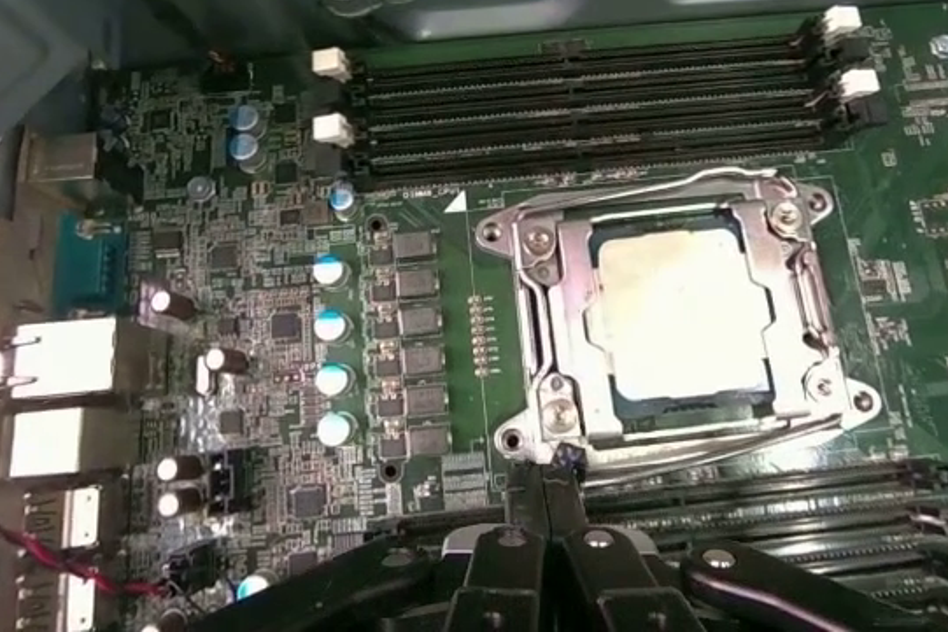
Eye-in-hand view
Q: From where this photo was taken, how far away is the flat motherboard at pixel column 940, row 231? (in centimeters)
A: 20.0 centimeters
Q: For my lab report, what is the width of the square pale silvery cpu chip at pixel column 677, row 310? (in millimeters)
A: 50 millimeters
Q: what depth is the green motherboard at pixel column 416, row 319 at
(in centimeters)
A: 18.5 centimeters
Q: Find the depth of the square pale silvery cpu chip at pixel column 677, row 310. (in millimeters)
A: 185 millimeters
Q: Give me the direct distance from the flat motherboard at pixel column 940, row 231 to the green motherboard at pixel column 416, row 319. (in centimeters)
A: 15.3 centimeters
